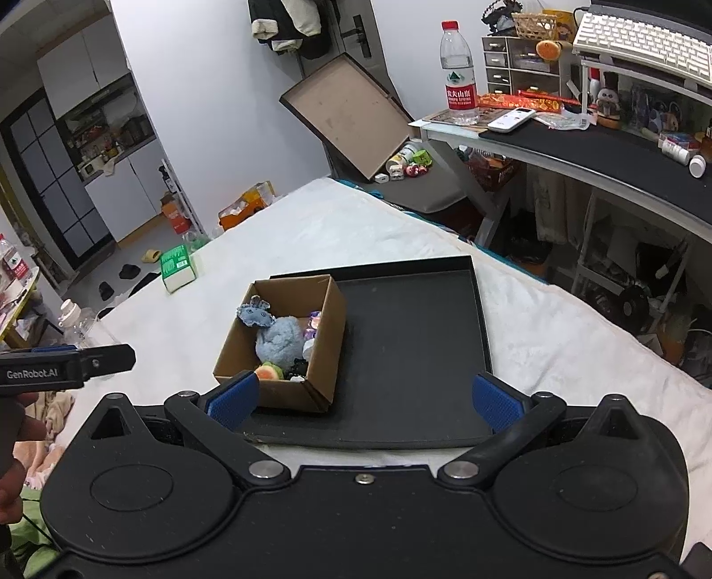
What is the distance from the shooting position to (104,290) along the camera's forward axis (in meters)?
1.86

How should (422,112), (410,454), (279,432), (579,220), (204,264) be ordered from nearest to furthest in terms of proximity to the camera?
(410,454) → (279,432) → (579,220) → (204,264) → (422,112)

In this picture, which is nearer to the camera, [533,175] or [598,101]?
[598,101]

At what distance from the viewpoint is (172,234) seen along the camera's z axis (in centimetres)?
226.8

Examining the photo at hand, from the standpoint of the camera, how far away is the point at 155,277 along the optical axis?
4.980ft

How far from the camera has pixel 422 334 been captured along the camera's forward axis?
532 millimetres

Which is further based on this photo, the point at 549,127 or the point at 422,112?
the point at 422,112

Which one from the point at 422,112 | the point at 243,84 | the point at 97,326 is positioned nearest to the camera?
the point at 97,326

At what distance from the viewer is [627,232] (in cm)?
72.6

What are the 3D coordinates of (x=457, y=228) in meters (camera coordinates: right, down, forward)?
(0.278, -0.197, 0.951)

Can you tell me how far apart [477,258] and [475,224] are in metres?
0.44

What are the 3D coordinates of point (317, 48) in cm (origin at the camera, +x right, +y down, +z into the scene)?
(-23.0, -120.2, 128.7)

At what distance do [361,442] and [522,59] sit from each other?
2.893 ft

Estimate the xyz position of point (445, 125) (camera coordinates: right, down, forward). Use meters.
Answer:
(0.166, -0.345, 0.604)

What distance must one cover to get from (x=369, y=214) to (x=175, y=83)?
55.99 inches

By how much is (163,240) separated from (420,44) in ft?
7.32

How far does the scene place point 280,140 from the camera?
1789 mm

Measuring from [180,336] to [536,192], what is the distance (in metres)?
0.98

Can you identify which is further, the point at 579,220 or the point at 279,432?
the point at 579,220

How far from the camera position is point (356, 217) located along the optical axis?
84.3cm

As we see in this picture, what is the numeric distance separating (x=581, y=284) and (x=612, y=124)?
500mm

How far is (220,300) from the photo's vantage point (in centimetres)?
74.0

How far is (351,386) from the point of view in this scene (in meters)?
0.49
